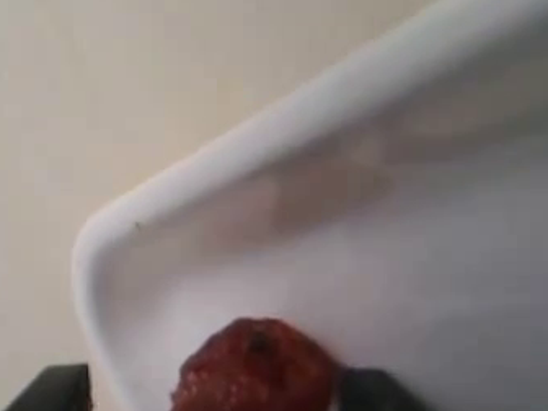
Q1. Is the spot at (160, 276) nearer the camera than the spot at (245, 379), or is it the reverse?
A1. the spot at (245, 379)

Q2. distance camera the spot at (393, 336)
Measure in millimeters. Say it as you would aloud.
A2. one hundred eighteen millimetres

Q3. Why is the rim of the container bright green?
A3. The rim of the container is not green; it is white.

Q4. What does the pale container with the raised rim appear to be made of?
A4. It appears to be made of smooth plastic or a similar glossy material.

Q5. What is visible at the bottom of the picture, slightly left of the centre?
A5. A bumpy, dark red, rounded object

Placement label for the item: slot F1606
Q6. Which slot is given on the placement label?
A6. Slot F1606

